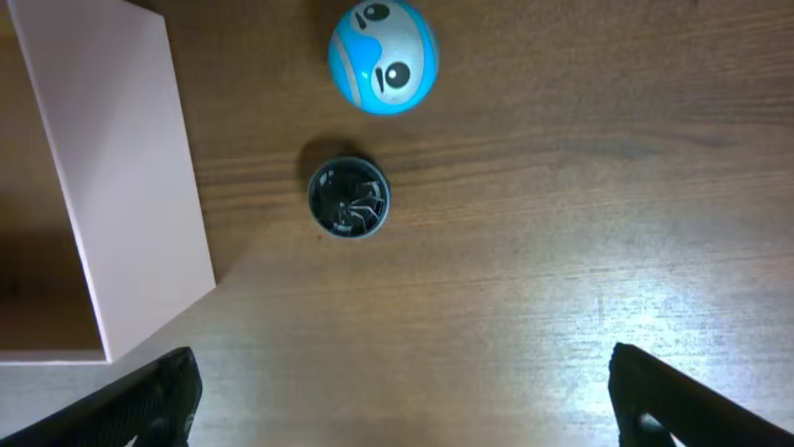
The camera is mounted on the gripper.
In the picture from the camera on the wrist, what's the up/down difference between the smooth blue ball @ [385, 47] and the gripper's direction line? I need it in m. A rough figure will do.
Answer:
up by 0.07 meters
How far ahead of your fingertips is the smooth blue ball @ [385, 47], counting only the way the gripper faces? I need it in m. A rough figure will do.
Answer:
0.14 meters
